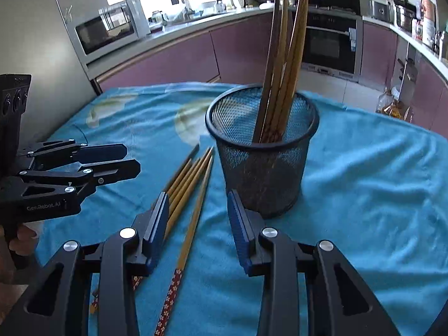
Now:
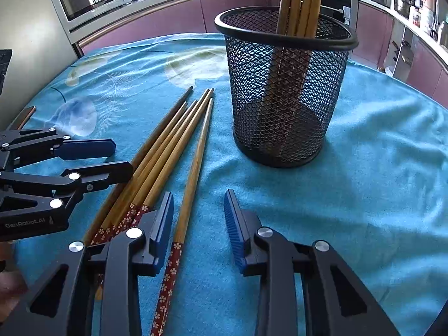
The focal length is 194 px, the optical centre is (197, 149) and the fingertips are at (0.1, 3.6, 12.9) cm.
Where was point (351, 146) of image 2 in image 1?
[322, 198]
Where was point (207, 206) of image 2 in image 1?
[204, 245]
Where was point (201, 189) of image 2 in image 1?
[199, 233]
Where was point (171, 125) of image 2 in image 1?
[178, 180]
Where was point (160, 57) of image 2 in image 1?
[171, 108]
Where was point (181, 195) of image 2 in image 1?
[183, 236]
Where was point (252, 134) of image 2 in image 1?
[239, 185]
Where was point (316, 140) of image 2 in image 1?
[292, 192]
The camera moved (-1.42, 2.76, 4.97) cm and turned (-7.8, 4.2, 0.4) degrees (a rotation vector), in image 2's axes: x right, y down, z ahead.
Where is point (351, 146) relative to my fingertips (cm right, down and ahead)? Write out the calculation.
In image 1: (322, 198)
Lens distortion: too large to triangulate
Depth by eye ≈ 12.5 cm
Right of the camera ≈ 13.0 cm
Down from the camera ≈ -0.3 cm
Offset = (right, down, depth) − fingertips = (13.0, -0.3, 12.5) − (0.1, 3.6, 12.9) = (12.9, -3.9, -0.4) cm
Between the fingers? no
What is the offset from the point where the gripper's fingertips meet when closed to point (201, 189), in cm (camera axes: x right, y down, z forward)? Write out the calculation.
In image 1: (199, 233)
Lens distortion: small
With the camera's turn undone = (199, 233) rotated by (7.8, -4.2, -0.4) degrees = (185, 203)
Shift in x = 185 − 201 = -16 px
Pixels from centre = 185 − 197 = -12 px
Depth = (focal length × move right − pixels from centre × move ahead) ÷ shift = (194 × (-1.42) − (-12) × 4.97) ÷ (-16) = (-275.48 − (-59.64)) ÷ (-16) = -215.84 ÷ (-16) = 13.5 cm
Right of the camera = (x − centre x) × depth ÷ focal length = (201 − 197) × 13.5 ÷ 194 = 0.3 cm
Down from the camera = (y − centre y) × depth ÷ focal length = (189 − 149) × 13.5 ÷ 194 = 2.8 cm
Offset = (right, down, depth) − fingertips = (0.3, 2.8, 13.5) − (0.1, 3.6, 12.9) = (0.2, -0.8, 0.6) cm
Between the fingers? maybe
